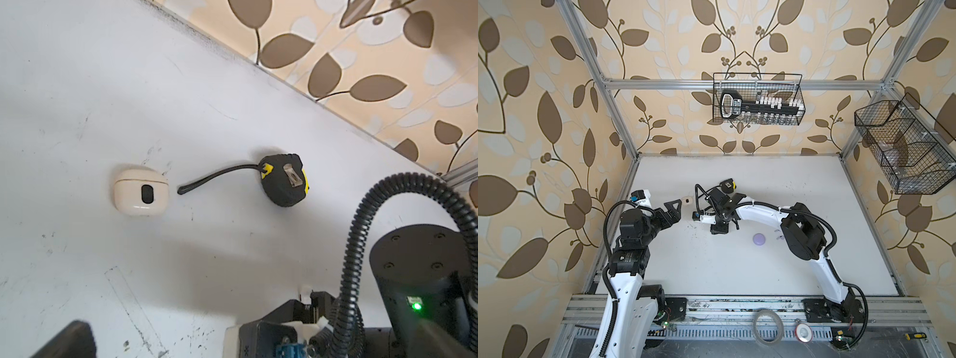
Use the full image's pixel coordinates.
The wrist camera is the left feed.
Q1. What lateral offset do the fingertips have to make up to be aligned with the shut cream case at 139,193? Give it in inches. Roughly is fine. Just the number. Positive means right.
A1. -4

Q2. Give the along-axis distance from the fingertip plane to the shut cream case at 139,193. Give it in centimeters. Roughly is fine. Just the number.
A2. 21

